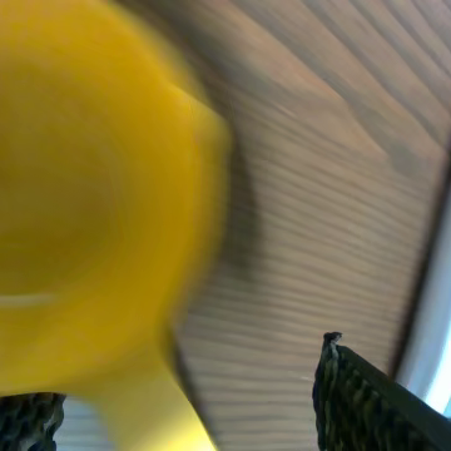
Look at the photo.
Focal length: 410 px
how far the yellow scoop at column 5, row 137 from gripper fingers
(Unit: cm)
7 centimeters.
